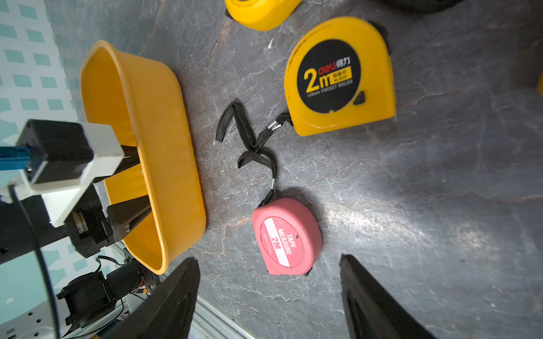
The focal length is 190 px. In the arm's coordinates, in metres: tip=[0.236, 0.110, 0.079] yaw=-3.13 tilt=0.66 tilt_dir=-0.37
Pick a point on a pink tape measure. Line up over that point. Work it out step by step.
Pink tape measure: pixel (287, 232)
Going straight down, the gripper lands at: (322, 212)
Gap right in the picture ≈ -0.021 m
Gap up in the picture ≈ -0.014 m
Picture right, in the arm's axes = (cos(yaw), sin(yaw)) = (cos(-3.13), sin(-3.13)) = (-1.000, -0.012)
Picture up, in the arm's axes = (-sin(yaw), cos(yaw)) = (0.012, -1.000)
Move = gap right · picture right + gap up · picture up = -0.021 · (-1.000, -0.012) + (-0.014) · (0.012, -1.000) = (0.021, 0.014) m
New position = tip + move = (0.236, 0.110) + (0.021, 0.014) = (0.257, 0.124) m
Length of the move = √(0.021² + 0.014²) = 0.025 m
Lined up to begin with (within 0.02 m)? 0.025 ≥ 0.02, so no
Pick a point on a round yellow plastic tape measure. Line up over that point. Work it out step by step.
Round yellow plastic tape measure: pixel (338, 74)
Going straight down, the gripper lands at: (322, 212)
Gap right in the picture ≈ 0.012 m
Gap up in the picture ≈ 0.092 m
Picture right, in the arm's axes = (cos(yaw), sin(yaw)) = (cos(-3.13), sin(-3.13)) = (-1.000, -0.012)
Picture up, in the arm's axes = (-sin(yaw), cos(yaw)) = (0.012, -1.000)
Move = gap right · picture right + gap up · picture up = 0.012 · (-1.000, -0.012) + 0.092 · (0.012, -1.000) = (-0.011, -0.092) m
New position = tip + move = (0.236, 0.110) + (-0.011, -0.092) = (0.225, 0.018) m
Length of the move = √((-0.011)² + (-0.092)²) = 0.093 m
Lined up to begin with (within 0.02 m)? 0.093 ≥ 0.02, so no
